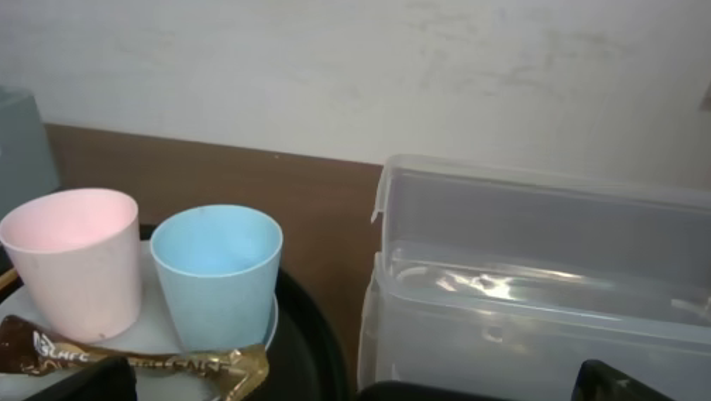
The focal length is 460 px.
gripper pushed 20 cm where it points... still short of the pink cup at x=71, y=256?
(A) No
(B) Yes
(A)
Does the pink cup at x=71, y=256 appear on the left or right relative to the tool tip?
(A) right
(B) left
(B)
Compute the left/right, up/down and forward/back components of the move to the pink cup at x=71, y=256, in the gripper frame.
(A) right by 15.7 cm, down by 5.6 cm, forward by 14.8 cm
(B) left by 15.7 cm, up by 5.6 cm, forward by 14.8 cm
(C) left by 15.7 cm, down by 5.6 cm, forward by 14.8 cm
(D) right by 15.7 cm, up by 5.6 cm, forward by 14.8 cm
(C)
